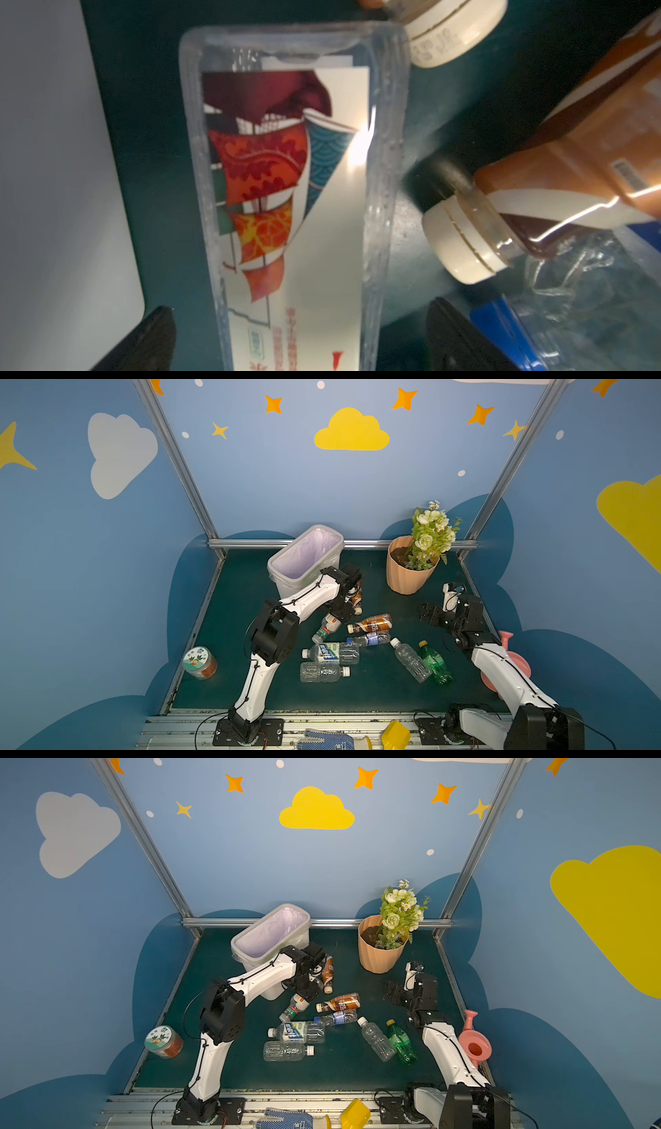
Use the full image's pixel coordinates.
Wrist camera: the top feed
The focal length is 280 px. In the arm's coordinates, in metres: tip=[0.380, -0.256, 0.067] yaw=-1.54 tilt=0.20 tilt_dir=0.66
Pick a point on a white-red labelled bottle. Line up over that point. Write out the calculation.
White-red labelled bottle: at (290, 181)
Going straight down, the gripper lands at: (292, 312)
Error right in the picture ~ -0.001 m
Error up in the picture ~ 0.046 m
Picture right, in the arm's axes = (cos(yaw), sin(yaw)) = (cos(-1.54), sin(-1.54)) = (0.031, -1.000)
Picture up, in the arm's axes = (-sin(yaw), cos(yaw)) = (1.000, 0.031)
Move = error right * picture right + error up * picture up = -0.001 * (0.031, -1.000) + 0.046 * (1.000, 0.031) = (0.046, 0.002) m
New position = tip + move = (0.380, -0.256) + (0.046, 0.002) = (0.426, -0.254) m
Length of the move = sqrt(0.046**2 + 0.002**2) = 0.046 m
Lined up to begin with (within 0.02 m)? 0.046 >= 0.02, so no
